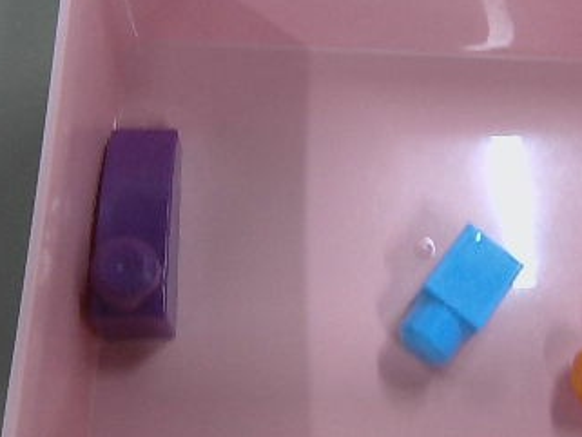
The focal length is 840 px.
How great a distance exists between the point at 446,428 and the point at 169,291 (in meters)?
0.138

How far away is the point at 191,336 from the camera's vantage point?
385 mm

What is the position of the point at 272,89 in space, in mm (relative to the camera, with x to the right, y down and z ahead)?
(-9, -66, 433)

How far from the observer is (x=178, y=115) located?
423mm

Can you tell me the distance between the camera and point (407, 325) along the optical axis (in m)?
0.379

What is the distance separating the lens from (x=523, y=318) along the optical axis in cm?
40.0

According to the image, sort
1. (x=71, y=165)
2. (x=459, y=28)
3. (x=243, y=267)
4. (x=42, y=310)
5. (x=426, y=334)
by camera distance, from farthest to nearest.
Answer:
(x=459, y=28) → (x=243, y=267) → (x=426, y=334) → (x=71, y=165) → (x=42, y=310)

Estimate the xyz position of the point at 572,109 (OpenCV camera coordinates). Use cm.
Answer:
(15.0, -5.8, 44.2)

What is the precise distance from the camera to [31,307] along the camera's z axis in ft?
0.935

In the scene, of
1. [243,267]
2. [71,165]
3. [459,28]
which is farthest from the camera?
[459,28]

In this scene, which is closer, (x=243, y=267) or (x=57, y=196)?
(x=57, y=196)

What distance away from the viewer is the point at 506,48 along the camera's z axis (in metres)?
0.449

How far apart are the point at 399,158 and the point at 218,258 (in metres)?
0.105

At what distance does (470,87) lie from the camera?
443mm

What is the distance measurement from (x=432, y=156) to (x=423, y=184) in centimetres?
1.6

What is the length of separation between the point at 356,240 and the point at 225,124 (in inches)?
3.46

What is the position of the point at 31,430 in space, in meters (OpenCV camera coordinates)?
(-0.086, 0.070, 0.288)

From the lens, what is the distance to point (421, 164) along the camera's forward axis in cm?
42.5

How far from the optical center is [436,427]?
38.0 centimetres

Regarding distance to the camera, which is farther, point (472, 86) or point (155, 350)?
point (472, 86)

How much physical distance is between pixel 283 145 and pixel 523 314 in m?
0.142

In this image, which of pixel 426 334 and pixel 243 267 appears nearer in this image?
pixel 426 334
